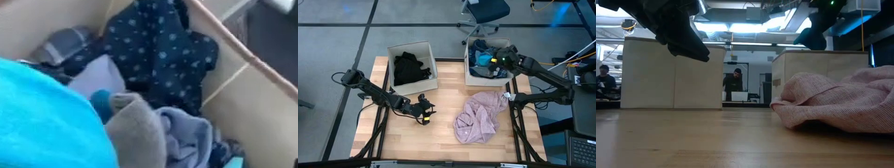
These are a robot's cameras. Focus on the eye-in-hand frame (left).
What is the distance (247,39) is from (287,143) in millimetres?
1096

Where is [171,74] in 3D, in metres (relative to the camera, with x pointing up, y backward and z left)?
(0.007, -0.275, -0.019)

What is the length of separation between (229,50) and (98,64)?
0.119 meters

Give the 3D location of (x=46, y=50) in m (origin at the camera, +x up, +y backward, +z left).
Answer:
(0.026, -0.275, 0.080)

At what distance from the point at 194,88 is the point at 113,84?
0.076 m

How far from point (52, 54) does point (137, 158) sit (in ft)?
0.458

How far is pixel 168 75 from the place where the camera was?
27.4 centimetres

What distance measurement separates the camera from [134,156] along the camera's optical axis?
0.556 ft

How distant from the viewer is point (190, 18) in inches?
12.02

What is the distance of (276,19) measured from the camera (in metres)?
1.520

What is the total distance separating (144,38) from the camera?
0.911ft

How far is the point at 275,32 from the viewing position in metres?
1.466

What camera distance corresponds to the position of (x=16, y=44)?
253 millimetres

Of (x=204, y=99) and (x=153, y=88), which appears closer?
(x=153, y=88)

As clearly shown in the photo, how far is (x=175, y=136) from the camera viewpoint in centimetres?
24.4

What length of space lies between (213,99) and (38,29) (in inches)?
6.85

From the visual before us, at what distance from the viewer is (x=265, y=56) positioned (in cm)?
133.4

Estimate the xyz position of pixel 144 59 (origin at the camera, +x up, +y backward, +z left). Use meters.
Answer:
(0.019, -0.275, 0.003)

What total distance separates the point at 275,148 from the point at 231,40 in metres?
0.118
